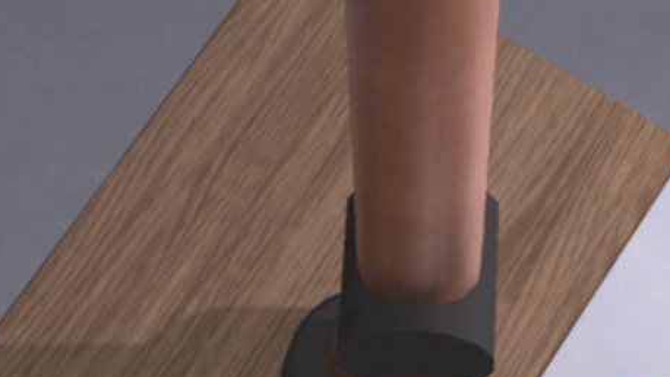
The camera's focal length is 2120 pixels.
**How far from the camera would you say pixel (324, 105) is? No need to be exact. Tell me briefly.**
In camera coordinates, pixel (324, 105) has a depth of 4 feet.

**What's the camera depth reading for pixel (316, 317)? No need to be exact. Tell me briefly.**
Pixel (316, 317) is at a depth of 4 feet.

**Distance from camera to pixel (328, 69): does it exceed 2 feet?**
yes

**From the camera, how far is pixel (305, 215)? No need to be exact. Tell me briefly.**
Pixel (305, 215) has a depth from the camera of 4 feet.

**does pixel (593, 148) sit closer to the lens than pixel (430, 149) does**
no

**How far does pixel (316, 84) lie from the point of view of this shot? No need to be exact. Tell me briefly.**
The photo places pixel (316, 84) at a depth of 4 feet.

